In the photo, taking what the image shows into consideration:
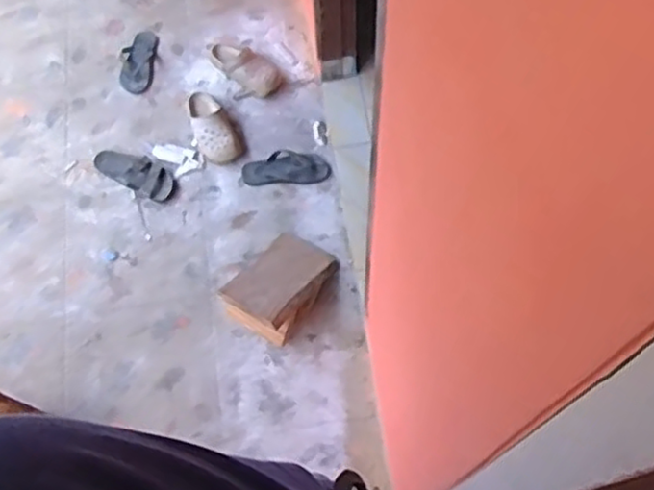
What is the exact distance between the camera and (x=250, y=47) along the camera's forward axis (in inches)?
82.21

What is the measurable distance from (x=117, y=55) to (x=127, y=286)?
2.504 feet

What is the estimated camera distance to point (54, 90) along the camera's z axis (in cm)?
204.0

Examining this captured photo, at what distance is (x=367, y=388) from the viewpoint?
170.8cm

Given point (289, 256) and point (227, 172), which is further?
point (227, 172)

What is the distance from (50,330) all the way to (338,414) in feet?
2.489

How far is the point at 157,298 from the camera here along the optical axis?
179.0cm

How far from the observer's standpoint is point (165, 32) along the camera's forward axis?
7.031ft

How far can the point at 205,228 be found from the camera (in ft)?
6.181

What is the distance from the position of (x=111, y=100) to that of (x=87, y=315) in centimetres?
65.6

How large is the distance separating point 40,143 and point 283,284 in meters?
0.872

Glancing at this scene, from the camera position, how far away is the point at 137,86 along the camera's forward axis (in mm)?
2051

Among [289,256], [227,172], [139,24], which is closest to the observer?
[289,256]

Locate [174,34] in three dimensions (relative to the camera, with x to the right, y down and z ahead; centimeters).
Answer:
(-47.1, -65.2, 214.7)

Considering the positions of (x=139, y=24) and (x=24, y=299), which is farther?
(x=139, y=24)

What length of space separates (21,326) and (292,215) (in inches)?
29.64

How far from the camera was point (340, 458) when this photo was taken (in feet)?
5.384

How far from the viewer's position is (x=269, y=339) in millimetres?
1728

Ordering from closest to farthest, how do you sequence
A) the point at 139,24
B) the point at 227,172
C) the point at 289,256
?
the point at 289,256 → the point at 227,172 → the point at 139,24

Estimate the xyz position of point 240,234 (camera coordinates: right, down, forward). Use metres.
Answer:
(-0.232, -0.027, 1.872)

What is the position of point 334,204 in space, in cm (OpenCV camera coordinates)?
(2.0, -11.1, 189.5)

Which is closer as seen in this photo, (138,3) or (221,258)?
(221,258)

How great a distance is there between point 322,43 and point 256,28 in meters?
0.330
